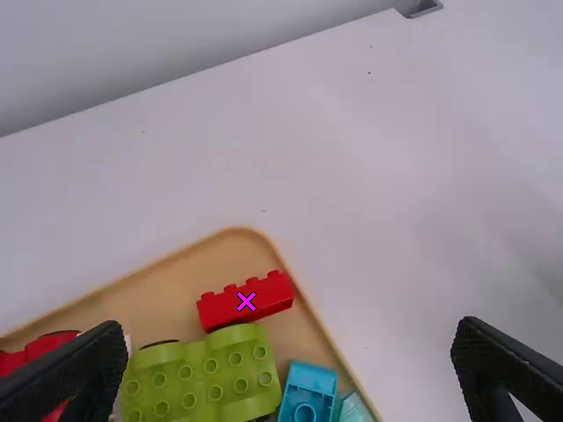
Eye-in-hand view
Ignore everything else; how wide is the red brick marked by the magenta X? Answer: ~2.6 centimetres
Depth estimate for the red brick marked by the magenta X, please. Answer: ~23.2 centimetres
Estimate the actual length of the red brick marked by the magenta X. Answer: ~6.6 centimetres
